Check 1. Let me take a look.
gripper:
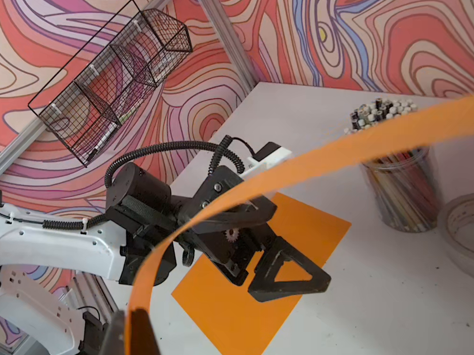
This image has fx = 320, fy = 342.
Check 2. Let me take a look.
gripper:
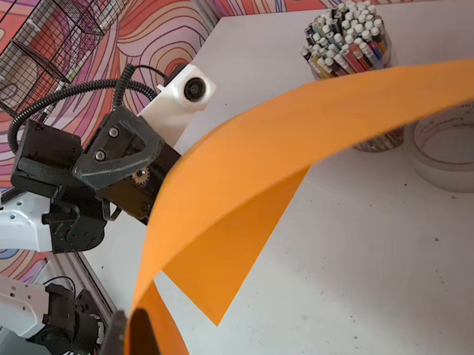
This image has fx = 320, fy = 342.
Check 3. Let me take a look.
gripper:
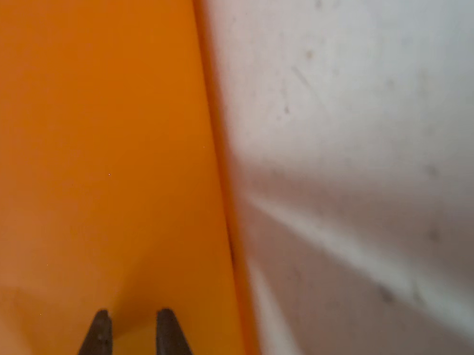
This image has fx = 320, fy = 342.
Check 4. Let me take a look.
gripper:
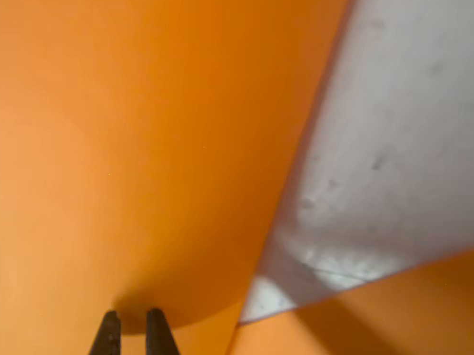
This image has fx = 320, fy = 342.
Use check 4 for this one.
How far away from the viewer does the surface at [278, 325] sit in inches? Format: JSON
{"estimate_in": 4.5}

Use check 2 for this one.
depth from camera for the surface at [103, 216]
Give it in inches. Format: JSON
{"estimate_in": 14.0}

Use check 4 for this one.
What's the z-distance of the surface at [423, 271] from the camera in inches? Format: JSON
{"estimate_in": 3.6}

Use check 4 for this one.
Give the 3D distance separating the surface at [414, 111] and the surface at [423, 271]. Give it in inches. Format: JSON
{"estimate_in": 1.3}

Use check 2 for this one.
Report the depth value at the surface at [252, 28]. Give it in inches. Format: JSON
{"estimate_in": 32.0}

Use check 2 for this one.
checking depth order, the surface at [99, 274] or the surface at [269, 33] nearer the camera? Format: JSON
{"estimate": "surface at [99, 274]"}

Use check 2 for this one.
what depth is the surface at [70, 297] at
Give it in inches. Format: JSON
{"estimate_in": 20.4}

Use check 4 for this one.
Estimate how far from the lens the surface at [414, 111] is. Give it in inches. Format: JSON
{"estimate_in": 3.3}

